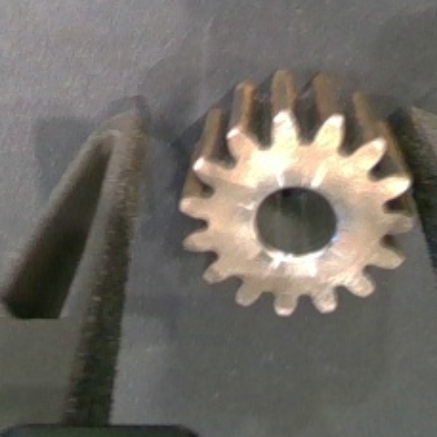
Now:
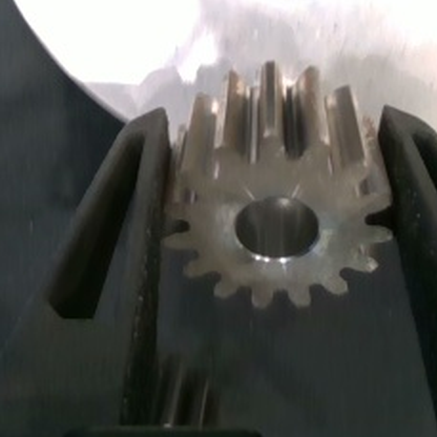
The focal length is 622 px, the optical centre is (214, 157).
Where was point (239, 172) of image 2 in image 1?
moved
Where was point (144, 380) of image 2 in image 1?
on the gripper
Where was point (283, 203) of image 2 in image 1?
moved
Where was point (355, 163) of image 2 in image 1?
moved
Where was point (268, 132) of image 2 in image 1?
moved
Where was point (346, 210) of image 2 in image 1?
moved
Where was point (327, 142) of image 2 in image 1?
moved
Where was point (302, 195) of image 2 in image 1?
moved
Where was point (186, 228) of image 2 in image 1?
on the gripper
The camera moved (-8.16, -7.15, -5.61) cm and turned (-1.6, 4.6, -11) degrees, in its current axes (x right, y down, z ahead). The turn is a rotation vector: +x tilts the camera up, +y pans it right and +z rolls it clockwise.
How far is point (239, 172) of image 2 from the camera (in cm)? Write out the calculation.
In image 1: it moved, so can't triangulate
Depth ≈ 10.3 cm
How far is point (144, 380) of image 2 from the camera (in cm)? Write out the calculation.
In image 1: it moves with the camera, so can't triangulate
Depth ≈ 8.0 cm
